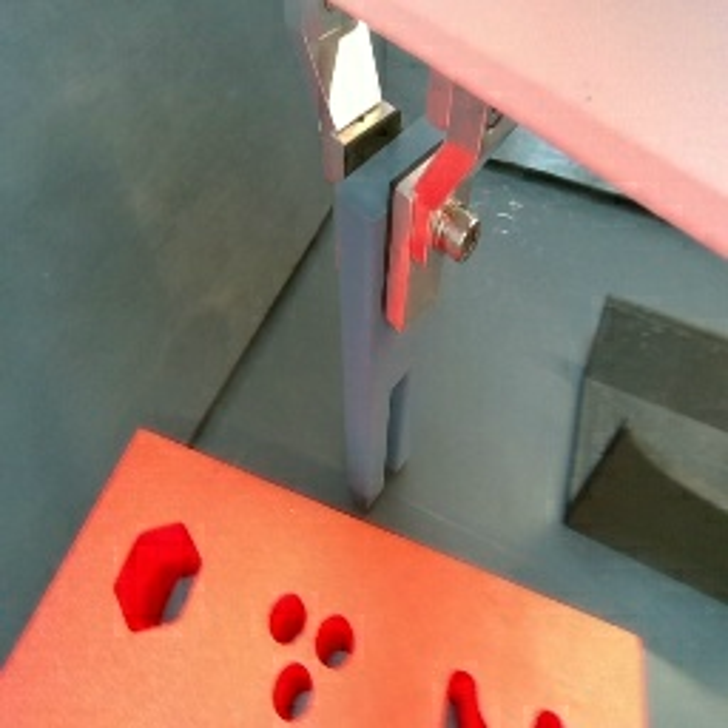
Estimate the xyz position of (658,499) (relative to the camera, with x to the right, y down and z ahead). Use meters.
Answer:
(0.136, 0.044, 0.197)

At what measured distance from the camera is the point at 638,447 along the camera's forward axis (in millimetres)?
186

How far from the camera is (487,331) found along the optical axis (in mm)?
308

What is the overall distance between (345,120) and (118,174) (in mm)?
185

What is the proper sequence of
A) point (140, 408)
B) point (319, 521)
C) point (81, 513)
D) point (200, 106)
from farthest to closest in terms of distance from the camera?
point (200, 106) > point (140, 408) > point (81, 513) > point (319, 521)

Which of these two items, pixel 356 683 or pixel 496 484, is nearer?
pixel 356 683

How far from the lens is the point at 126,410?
24.3cm

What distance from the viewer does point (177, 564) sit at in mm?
218

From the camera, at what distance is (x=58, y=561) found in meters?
0.216

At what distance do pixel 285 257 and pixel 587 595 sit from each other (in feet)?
0.812

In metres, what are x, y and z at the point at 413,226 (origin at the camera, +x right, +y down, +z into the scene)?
(0.016, -0.029, 0.123)

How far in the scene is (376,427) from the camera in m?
0.209

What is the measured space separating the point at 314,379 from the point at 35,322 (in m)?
0.152

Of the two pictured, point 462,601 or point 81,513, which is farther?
point 81,513

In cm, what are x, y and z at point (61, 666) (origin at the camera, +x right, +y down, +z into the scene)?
(-11.4, 8.7, 17.0)

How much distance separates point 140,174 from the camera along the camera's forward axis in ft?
0.855

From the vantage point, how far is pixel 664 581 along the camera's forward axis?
0.746ft

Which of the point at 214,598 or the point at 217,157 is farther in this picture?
the point at 217,157

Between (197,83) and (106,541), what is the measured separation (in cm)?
22.1

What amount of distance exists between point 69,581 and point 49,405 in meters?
0.071

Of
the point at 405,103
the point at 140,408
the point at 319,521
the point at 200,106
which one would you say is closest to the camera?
the point at 319,521

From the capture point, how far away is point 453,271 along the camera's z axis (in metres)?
0.335

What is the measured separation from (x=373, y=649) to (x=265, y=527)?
0.059 m
